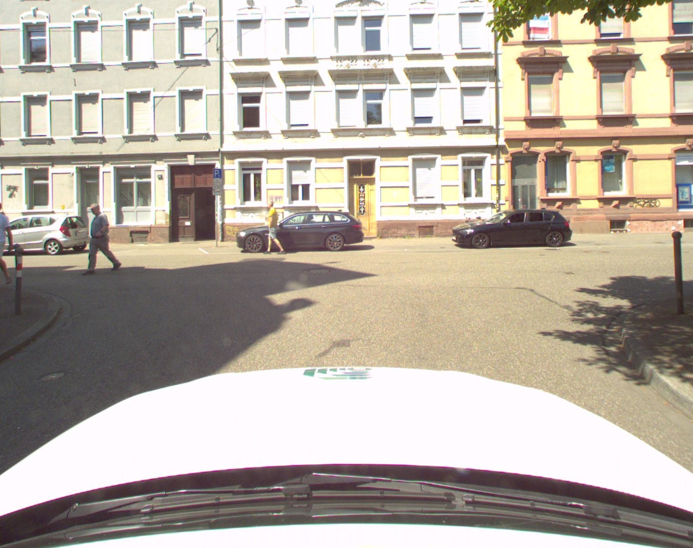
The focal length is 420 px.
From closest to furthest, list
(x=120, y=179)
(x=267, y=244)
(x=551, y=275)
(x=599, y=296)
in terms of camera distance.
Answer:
1. (x=599, y=296)
2. (x=551, y=275)
3. (x=267, y=244)
4. (x=120, y=179)

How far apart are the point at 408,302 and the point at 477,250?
9230 mm

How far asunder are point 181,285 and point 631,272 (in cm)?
952

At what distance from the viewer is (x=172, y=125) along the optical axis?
19.5 meters

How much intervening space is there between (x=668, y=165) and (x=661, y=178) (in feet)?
2.20

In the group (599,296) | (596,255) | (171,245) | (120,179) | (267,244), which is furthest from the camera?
(120,179)

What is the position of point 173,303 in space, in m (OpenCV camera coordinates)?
(-2.95, 0.47, 7.20)

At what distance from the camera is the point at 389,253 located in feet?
46.8

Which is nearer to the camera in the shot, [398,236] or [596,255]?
[596,255]

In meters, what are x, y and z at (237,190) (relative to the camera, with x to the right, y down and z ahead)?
(-5.35, -4.00, 19.98)

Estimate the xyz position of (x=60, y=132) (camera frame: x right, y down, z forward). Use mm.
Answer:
(-14164, -6845, 19523)

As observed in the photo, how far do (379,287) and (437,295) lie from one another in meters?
1.19

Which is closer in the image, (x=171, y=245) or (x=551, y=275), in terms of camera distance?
(x=551, y=275)

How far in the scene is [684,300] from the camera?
6308mm

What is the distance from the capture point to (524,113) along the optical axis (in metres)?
19.4

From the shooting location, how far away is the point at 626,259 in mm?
11075

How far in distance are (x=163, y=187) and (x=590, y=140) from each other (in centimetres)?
2053

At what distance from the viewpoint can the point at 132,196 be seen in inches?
802

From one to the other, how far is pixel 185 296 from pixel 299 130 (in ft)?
45.2

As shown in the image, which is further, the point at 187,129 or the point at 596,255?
the point at 187,129

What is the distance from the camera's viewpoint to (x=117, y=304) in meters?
7.31

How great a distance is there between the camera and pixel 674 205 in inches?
790

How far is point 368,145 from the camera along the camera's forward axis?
768 inches
